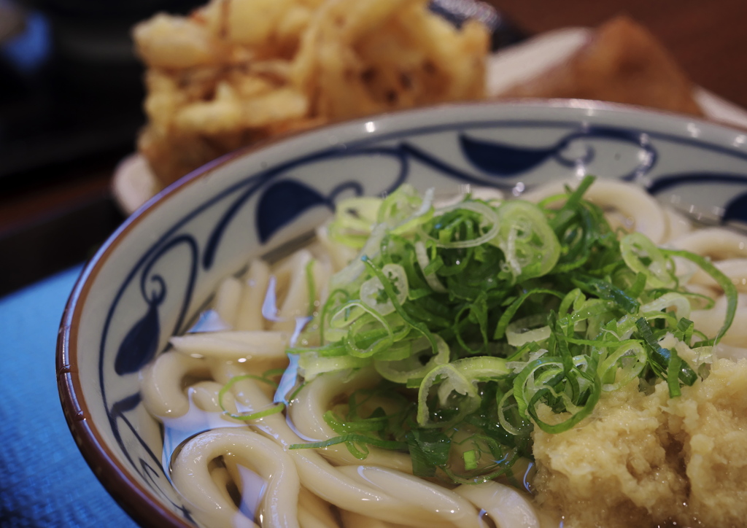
Operator: Give me the depth of point (87, 430).
A) 64 centimetres B) 34 centimetres C) 19 centimetres
Robot: C
Operator: Estimate how far from the lens the fried tempura piece near (616, 72) is.
A) 21 centimetres B) 13 centimetres C) 34 centimetres
Robot: C
Operator: Which of point (658, 87) or the thick white noodle near (617, 202) is the shorter distance from the camera?
A) point (658, 87) B) the thick white noodle near (617, 202)
Robot: B
Operator: Looking at this photo, what's the depth of point (679, 385)?
A) 61 centimetres B) 109 centimetres C) 34 centimetres D) 19 centimetres
Robot: D
